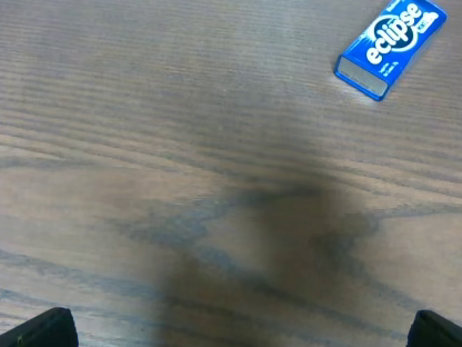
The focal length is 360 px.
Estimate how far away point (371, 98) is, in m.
0.241
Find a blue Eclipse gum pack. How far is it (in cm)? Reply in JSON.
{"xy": [391, 49], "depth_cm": 22.9}
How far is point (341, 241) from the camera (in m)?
0.206
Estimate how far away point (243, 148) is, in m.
0.228
